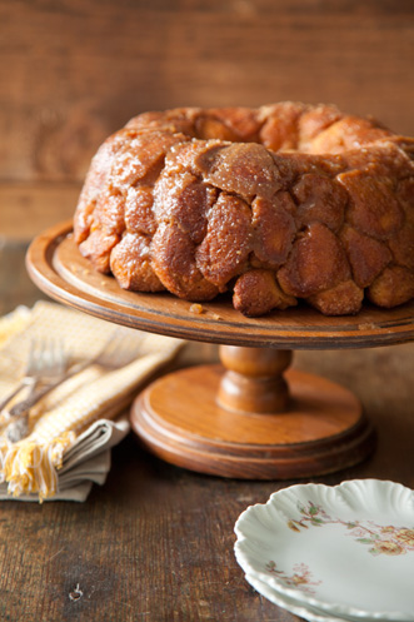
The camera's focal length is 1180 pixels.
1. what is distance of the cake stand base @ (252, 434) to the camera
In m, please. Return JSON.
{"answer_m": 0.767}
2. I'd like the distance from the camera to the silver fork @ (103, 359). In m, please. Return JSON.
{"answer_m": 0.881}
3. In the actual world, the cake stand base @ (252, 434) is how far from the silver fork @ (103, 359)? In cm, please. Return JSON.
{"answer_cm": 16.3}
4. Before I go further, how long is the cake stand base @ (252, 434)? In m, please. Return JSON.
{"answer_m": 0.159}
